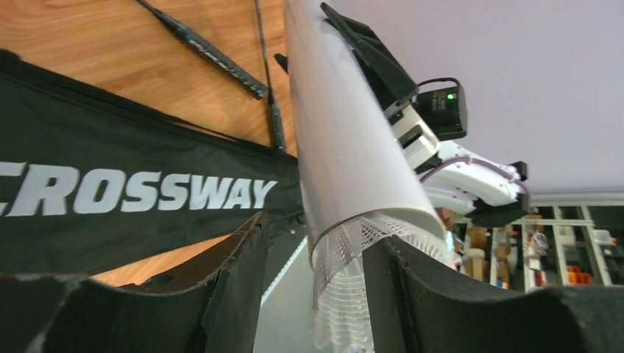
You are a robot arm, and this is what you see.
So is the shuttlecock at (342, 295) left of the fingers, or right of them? right
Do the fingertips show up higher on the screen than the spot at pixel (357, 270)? yes
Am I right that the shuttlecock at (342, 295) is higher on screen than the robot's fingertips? no
